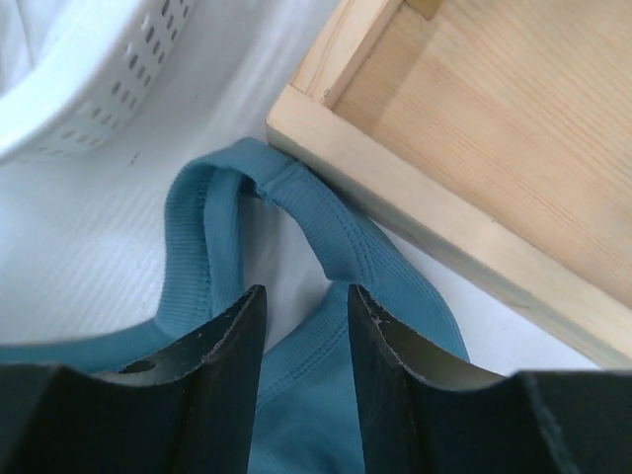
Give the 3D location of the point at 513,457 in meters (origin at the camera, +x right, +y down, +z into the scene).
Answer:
(0.019, 0.021, 0.036)

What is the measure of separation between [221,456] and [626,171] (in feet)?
0.726

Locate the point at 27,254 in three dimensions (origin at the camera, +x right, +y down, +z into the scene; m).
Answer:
(-0.130, 0.006, 0.173)

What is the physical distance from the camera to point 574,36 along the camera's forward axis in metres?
0.187

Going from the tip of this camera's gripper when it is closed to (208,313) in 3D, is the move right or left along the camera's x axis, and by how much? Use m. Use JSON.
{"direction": "left", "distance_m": 0.043}

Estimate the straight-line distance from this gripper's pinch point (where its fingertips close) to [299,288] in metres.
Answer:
0.034

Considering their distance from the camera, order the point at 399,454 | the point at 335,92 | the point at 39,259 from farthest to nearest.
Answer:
the point at 39,259 > the point at 335,92 > the point at 399,454

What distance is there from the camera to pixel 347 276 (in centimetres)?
16.0

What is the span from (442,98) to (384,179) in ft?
0.251

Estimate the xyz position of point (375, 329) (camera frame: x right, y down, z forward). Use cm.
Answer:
(1.5, 2.3, 9.9)

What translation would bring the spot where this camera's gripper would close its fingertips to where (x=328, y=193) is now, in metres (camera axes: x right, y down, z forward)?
(0.008, -0.038, 0.001)

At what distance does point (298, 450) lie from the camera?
17.6 cm

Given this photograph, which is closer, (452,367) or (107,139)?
(452,367)

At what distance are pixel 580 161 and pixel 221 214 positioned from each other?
0.174 m

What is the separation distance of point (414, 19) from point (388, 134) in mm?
57

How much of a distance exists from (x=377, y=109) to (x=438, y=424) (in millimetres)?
156

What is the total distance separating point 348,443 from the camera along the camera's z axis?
0.590 ft

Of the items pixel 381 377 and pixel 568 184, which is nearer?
pixel 381 377

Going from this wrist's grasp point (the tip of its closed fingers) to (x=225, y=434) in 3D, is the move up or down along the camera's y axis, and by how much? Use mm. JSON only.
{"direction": "down", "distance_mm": 20}

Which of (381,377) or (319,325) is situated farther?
(319,325)

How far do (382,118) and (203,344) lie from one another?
0.444 feet

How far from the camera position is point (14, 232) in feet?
0.565

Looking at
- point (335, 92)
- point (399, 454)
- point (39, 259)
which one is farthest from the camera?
point (39, 259)

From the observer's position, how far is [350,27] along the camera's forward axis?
133 millimetres

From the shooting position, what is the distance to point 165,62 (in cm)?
16.7

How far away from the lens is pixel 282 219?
18.2cm

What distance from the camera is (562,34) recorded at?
18.7 cm
